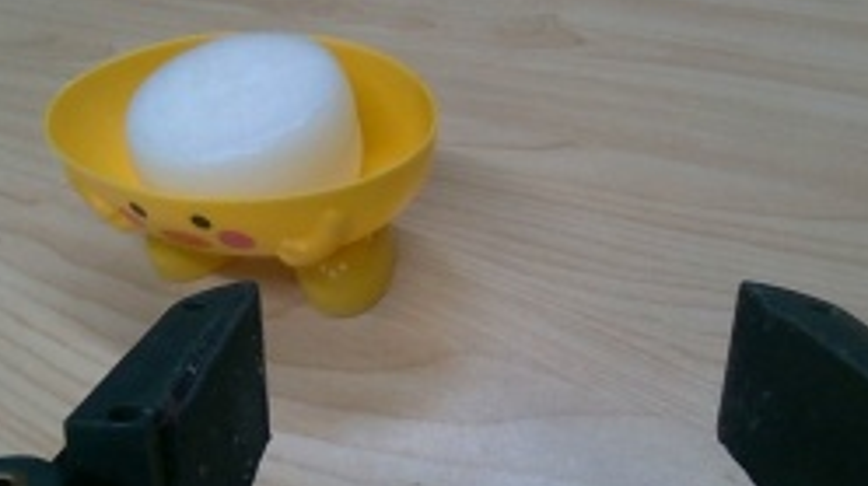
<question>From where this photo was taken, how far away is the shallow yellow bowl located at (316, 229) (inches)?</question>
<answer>8</answer>
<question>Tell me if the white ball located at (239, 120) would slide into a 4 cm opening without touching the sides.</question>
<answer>no</answer>
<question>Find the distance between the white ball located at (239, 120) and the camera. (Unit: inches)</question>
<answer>8</answer>
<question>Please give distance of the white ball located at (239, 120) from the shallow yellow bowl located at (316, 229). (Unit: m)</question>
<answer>0.04</answer>
